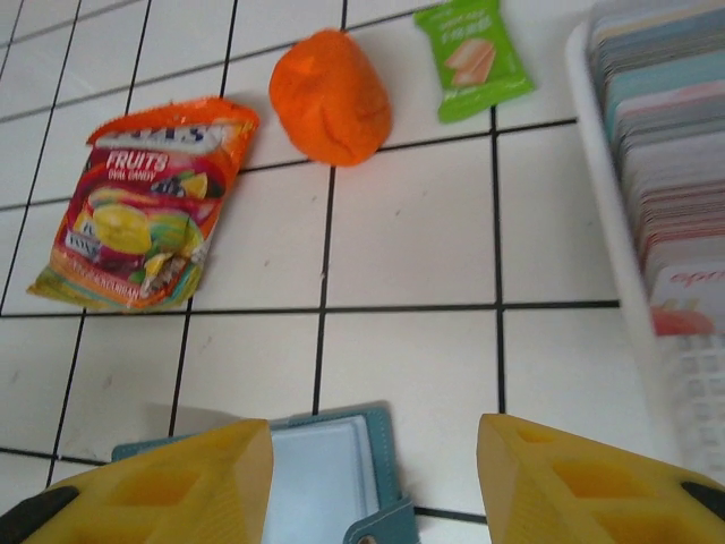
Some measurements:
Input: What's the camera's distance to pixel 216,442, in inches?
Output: The camera is 3.1 in from pixel 216,442.
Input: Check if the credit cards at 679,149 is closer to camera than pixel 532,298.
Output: Yes.
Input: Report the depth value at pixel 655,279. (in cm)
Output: Looks like 16.4 cm.
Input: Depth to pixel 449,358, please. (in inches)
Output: Looks like 9.0 in.
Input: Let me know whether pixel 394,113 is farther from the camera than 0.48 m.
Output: No.
